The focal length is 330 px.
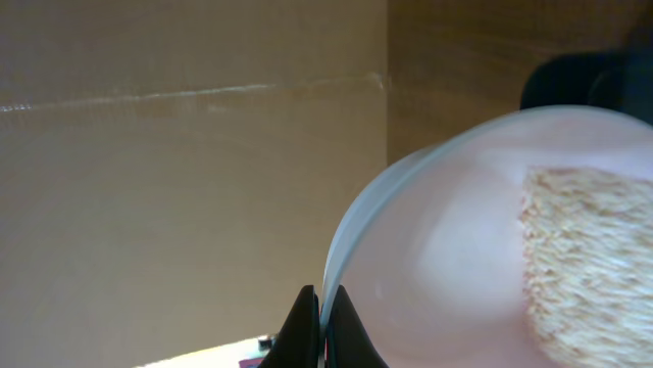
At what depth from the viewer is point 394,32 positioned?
42.5cm

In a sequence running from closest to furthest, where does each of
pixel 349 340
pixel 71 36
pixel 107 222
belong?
pixel 349 340 → pixel 71 36 → pixel 107 222

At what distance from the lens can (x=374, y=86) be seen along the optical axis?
18.09 inches

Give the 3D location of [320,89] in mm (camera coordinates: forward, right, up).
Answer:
(441, -9, 126)

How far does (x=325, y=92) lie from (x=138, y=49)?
22.5 cm

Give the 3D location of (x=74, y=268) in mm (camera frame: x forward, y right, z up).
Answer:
(434, -335, -111)

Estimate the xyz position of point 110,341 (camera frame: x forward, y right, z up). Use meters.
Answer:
(0.484, -0.321, -0.233)

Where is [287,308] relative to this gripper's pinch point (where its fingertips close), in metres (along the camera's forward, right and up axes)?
(0.454, -0.066, -0.172)

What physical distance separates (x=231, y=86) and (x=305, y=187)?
6.70 inches

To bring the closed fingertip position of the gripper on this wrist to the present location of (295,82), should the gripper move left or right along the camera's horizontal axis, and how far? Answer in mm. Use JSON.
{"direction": "left", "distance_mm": 41}

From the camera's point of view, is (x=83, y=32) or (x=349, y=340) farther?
(x=83, y=32)

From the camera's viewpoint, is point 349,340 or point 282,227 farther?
point 282,227

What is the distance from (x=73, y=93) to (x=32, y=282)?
25.8cm

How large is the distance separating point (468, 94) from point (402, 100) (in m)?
0.130

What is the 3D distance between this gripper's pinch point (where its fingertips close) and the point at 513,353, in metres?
0.080

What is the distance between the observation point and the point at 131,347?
0.496m

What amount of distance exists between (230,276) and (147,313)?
0.424 ft

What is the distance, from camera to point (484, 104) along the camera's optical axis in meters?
0.292

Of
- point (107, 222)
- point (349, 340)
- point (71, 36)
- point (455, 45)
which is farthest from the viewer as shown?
point (107, 222)

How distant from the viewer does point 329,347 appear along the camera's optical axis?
64 mm

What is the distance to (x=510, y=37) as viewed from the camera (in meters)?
0.253

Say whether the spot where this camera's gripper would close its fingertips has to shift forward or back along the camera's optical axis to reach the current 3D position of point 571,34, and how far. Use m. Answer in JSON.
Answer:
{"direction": "forward", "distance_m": 0.112}

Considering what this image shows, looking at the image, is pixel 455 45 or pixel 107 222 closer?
pixel 455 45

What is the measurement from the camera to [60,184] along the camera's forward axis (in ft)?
1.297

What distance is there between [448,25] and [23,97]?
0.454m

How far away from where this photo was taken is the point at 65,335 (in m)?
0.462

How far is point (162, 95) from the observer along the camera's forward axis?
392 millimetres
